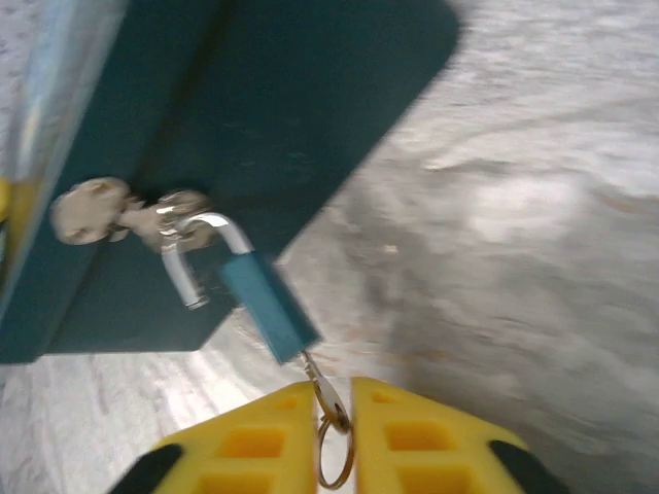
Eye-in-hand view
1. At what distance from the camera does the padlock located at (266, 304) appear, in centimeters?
8.8 cm
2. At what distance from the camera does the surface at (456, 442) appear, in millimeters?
65 mm
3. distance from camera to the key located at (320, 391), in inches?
3.5 in
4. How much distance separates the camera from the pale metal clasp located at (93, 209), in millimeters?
93 mm
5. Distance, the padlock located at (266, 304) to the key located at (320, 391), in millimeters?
23 mm
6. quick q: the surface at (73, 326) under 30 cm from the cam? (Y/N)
Y
